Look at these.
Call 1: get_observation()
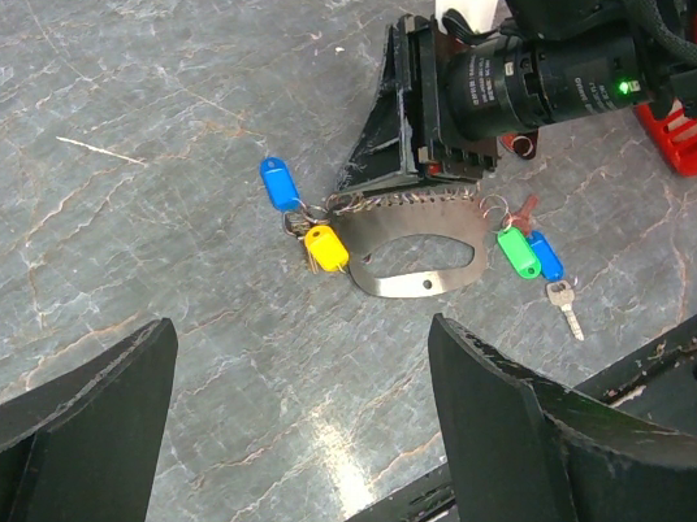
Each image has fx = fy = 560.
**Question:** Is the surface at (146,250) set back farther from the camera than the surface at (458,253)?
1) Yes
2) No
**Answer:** 2

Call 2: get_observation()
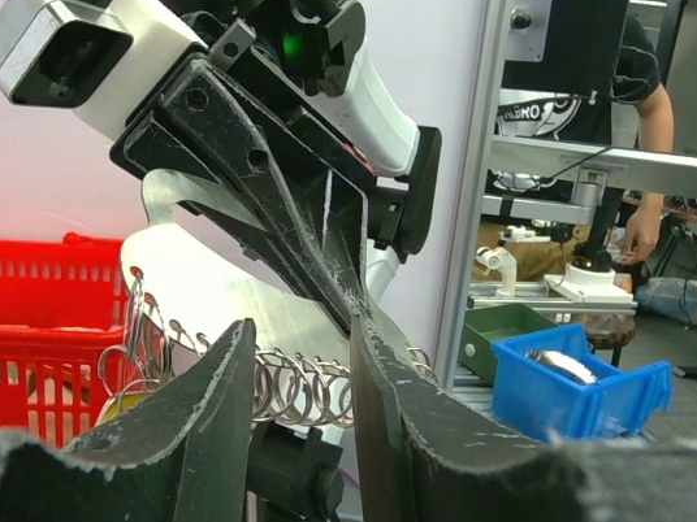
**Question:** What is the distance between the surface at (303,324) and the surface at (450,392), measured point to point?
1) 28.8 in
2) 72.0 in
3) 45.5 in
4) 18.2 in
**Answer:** 1

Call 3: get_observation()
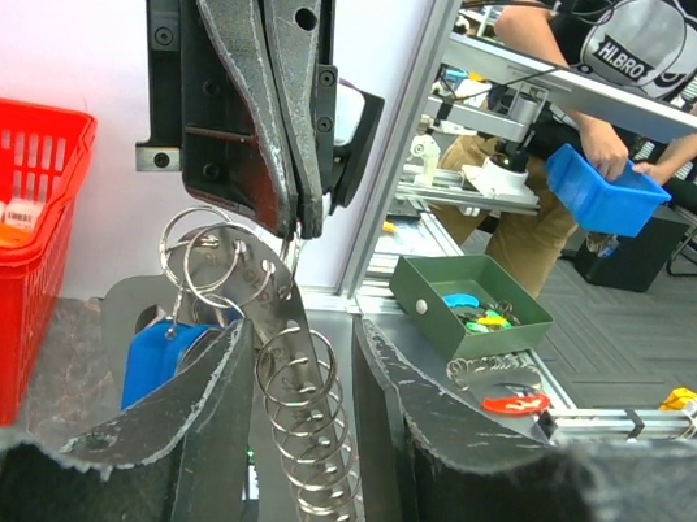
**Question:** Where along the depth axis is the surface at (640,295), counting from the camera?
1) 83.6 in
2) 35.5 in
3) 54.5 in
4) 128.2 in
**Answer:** 4

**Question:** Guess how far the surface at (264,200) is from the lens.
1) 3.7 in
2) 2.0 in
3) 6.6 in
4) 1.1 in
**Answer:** 3

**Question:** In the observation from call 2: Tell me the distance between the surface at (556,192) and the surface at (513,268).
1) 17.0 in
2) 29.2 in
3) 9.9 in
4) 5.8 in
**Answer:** 1

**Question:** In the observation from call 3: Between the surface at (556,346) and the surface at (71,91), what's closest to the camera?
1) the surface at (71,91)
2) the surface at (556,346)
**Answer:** 1

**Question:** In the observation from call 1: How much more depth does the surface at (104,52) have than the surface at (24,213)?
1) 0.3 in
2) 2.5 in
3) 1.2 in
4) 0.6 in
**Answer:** 2

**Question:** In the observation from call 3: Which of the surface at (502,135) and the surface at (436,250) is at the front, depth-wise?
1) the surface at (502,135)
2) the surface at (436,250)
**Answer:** 1

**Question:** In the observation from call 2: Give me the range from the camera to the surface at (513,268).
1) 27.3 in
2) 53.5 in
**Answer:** 2

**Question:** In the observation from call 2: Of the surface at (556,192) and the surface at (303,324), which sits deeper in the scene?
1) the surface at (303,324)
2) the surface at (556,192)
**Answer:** 2

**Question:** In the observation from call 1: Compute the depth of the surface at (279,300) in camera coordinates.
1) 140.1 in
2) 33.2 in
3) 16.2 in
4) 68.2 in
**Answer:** 3

